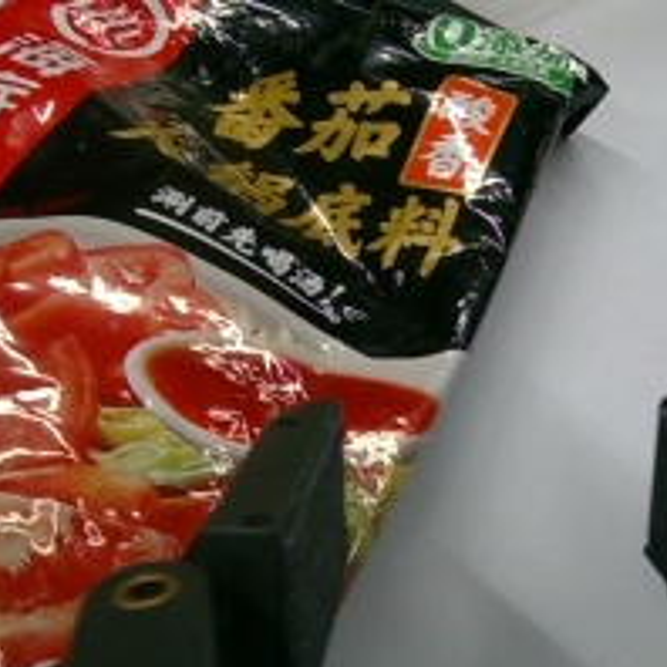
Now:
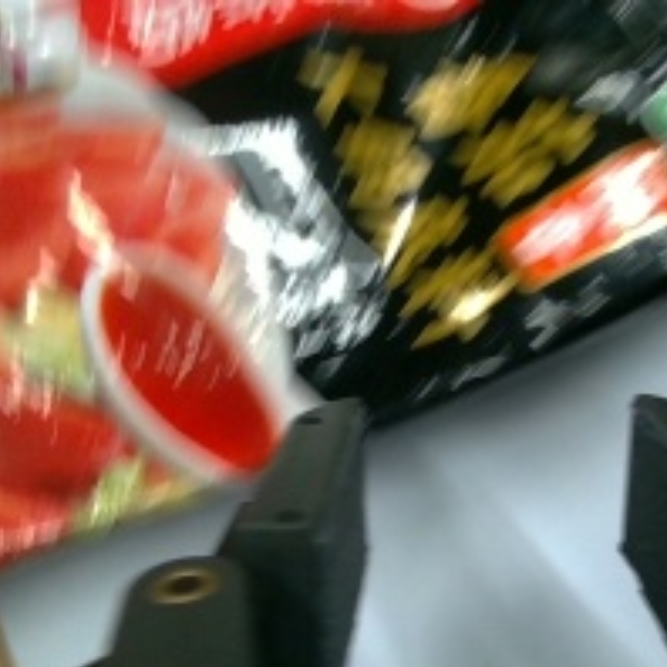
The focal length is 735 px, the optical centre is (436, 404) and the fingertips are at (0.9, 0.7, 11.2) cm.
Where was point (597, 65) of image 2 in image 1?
[353, 43]
